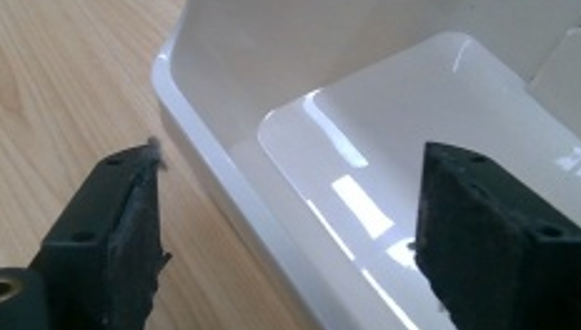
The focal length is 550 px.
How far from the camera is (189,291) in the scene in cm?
17.5

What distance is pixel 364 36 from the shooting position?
0.222 m

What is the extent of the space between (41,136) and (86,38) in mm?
55

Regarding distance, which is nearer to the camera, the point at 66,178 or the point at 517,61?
the point at 66,178

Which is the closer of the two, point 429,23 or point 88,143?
point 88,143

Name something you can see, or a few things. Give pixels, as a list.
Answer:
- box [241, 183]

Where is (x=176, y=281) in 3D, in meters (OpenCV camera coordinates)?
(-0.037, 0.038, 0.176)

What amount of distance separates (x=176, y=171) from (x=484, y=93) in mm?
132

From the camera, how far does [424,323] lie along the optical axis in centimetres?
18.1

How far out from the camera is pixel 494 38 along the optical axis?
0.242 meters

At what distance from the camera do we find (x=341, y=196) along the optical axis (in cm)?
20.2

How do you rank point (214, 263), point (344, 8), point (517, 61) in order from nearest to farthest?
point (214, 263)
point (344, 8)
point (517, 61)

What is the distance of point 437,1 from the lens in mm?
234

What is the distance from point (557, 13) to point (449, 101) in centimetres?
5.1

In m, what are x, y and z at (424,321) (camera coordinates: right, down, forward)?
(0.042, 0.050, 0.181)

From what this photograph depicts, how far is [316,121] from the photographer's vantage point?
218 mm

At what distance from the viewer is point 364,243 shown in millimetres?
193

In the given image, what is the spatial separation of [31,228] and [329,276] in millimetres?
102
